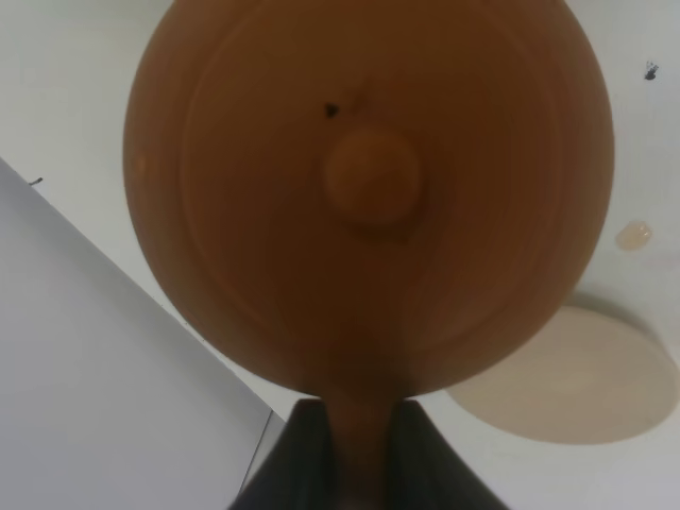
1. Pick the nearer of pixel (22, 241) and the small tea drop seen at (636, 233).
the small tea drop seen at (636, 233)
